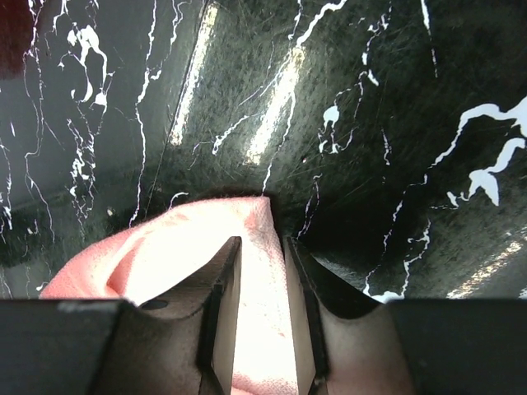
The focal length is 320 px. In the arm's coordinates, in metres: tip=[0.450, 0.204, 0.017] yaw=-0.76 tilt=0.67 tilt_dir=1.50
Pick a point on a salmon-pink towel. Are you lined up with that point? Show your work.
Salmon-pink towel: pixel (140, 262)
Where the gripper would land if lowered straight down: (264, 241)
Gap right in the image ≈ -0.086 m
Gap up in the image ≈ -0.035 m
Image right, in the arm's axes = (cos(yaw), sin(yaw)) = (cos(-0.76), sin(-0.76)) = (0.725, -0.689)
Image up, in the arm's axes = (-sin(yaw), cos(yaw)) = (0.689, 0.725)
Move = gap right × image right + gap up × image up = -0.086 × (0.725, -0.689) + (-0.035) × (0.689, 0.725) = (-0.086, 0.034) m
Goal = tip + move = (0.450, 0.204) + (-0.086, 0.034) = (0.364, 0.238) m
Length of the move = √((-0.086)² + 0.034²) = 0.092 m
Lined up (within 0.02 m)? 0.092 ≥ 0.02, so no
